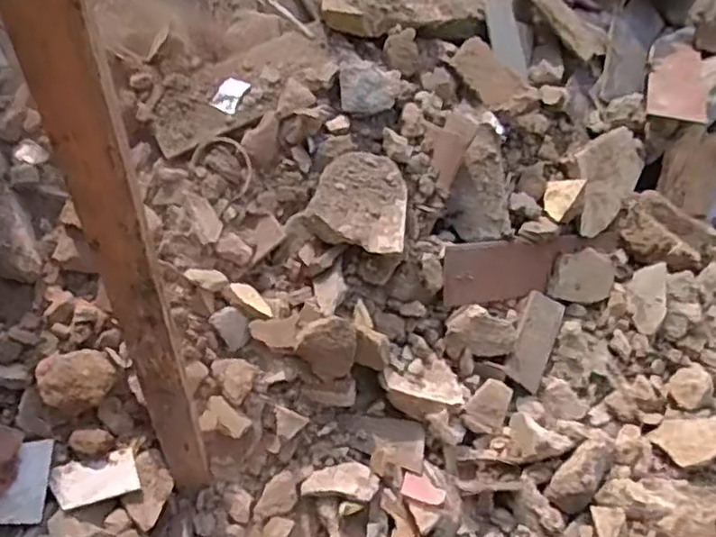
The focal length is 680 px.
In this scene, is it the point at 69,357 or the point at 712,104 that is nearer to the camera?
the point at 69,357

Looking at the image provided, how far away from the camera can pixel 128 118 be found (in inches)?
50.22

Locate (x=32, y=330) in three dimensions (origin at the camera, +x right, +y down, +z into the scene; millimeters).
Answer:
(-573, 109, 1194)

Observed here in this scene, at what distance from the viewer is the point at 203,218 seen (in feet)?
3.988

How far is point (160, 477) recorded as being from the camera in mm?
1127

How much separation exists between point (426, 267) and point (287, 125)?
370 millimetres

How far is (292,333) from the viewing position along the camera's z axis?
114.9cm

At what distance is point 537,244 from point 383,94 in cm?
41.2

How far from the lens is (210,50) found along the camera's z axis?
135.7 centimetres

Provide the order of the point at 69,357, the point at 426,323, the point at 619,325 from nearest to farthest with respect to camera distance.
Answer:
1. the point at 69,357
2. the point at 426,323
3. the point at 619,325

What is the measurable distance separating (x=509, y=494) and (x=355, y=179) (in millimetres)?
604

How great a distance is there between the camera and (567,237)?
133.1 centimetres

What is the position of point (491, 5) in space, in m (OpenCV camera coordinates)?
(0.276, -0.541, 1.398)

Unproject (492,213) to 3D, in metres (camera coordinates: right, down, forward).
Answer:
(0.255, -0.105, 1.285)

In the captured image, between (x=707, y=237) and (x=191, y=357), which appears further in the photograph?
(x=707, y=237)

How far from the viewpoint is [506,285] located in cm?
130.6

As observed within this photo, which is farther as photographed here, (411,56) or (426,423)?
(411,56)

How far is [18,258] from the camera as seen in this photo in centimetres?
116.7

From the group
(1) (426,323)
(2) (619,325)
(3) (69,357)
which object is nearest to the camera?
(3) (69,357)

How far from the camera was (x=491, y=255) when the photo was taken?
1.278m

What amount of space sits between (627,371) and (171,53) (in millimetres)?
1088

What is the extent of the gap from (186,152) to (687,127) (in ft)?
3.330

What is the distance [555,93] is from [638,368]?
22.49 inches
